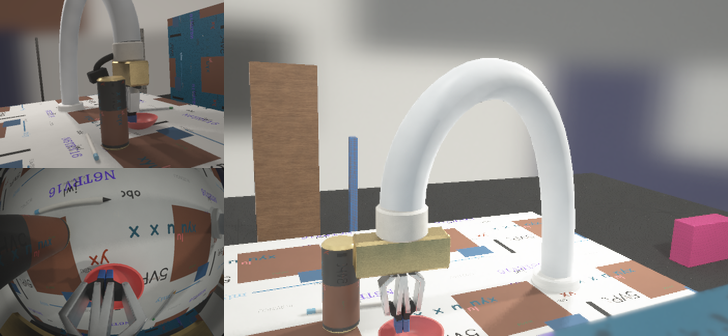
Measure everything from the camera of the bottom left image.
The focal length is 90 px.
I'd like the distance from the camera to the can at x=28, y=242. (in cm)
Approx. 4.1 cm.

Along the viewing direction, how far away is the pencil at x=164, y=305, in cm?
Approx. 15.9 cm.

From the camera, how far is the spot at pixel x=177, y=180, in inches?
Approx. 3.4 in.

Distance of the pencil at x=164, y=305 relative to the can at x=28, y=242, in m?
Approx. 0.268 m.

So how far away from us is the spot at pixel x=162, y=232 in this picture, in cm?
Approx. 11.6 cm.

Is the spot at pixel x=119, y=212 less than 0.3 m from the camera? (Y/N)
Y.

